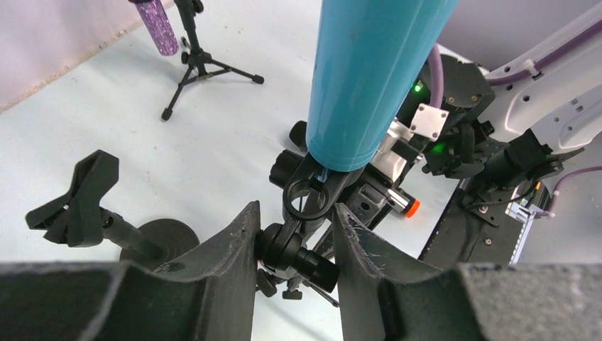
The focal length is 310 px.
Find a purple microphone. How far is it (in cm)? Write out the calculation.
Location: (164, 31)
Edges: (147, 29), (167, 17)
Apparent size = √((167 - 147)² + (29 - 17)²) = 23 px
Actual size ≈ 3.8 cm
Depth = focal length · actual size / apparent size = 310 · 3.8 / 23 = 51.2 cm
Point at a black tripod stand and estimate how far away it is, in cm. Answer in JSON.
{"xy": [195, 58], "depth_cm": 53.0}
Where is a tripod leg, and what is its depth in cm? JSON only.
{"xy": [168, 111], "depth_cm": 53.8}
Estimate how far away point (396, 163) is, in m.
0.230
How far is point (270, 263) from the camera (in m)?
0.119
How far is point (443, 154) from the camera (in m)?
0.314
